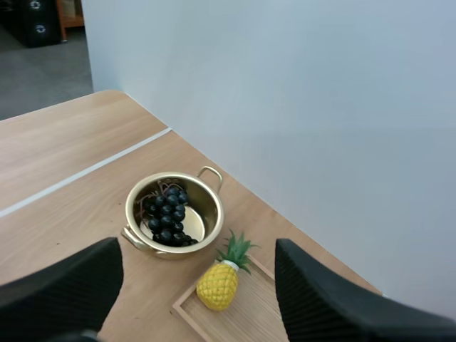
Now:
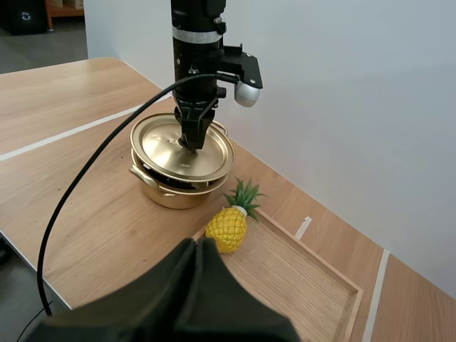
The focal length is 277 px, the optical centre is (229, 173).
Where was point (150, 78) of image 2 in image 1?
[151, 110]
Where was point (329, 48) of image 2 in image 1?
[323, 101]
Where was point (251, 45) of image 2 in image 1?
[247, 90]
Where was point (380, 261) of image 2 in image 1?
hidden
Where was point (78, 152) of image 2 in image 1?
[77, 201]
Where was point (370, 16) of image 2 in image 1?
[364, 75]
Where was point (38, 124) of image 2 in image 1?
[41, 172]
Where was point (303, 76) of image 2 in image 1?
[298, 124]
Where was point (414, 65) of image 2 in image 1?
[410, 127]
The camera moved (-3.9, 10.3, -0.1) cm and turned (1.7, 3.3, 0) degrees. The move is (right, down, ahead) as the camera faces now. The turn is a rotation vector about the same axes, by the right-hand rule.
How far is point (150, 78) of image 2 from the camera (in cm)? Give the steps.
Same point in image 1: (151, 110)
Lens distortion: small
Corrected for the turn = (151, 110) rotated by (-1.7, -3.3, 0) degrees = (134, 118)
Shift in y = 118 - 78 = 40 px
Pixels from centre = 118 - 173 = -55 px
Depth = (focal length * move down - pixels from centre * move ahead) / shift = (277 * 10.3 - (-55) * (-0.1)) / 40 = (2853.1 - 5.5) / 40 = 2847.6 / 40 = 71.2 cm
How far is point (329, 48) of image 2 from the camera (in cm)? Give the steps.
Same point in image 1: (323, 101)
Lens distortion: small
Corrected for the turn = (323, 101) rotated by (-1.7, -3.3, 0) degrees = (305, 111)
Shift in y = 111 - 48 = 63 px
Pixels from centre = 111 - 173 = -62 px
Depth = (focal length * move down - pixels from centre * move ahead) / shift = (277 * 10.3 - (-62) * (-0.1)) / 63 = (2853.1 - 6.2) / 63 = 2846.9 / 63 = 45.2 cm
